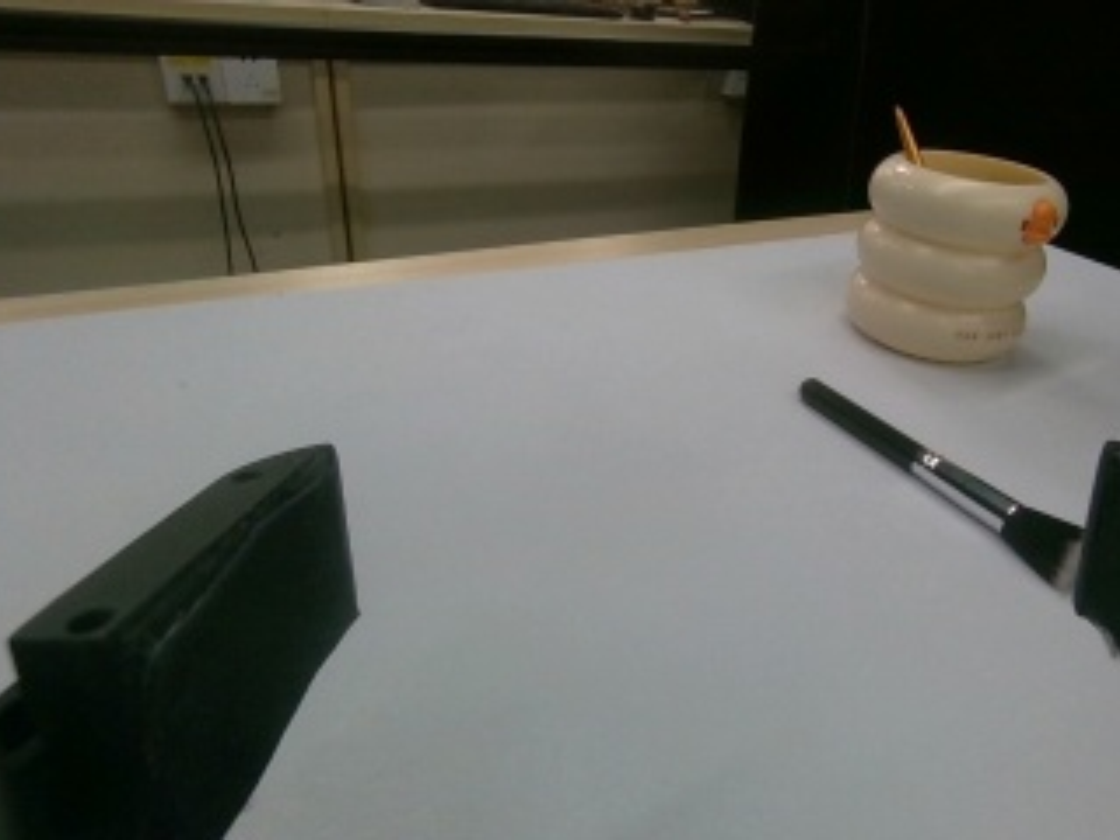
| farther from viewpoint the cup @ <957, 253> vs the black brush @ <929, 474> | The cup. |
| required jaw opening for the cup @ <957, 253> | 3.6 inches. |
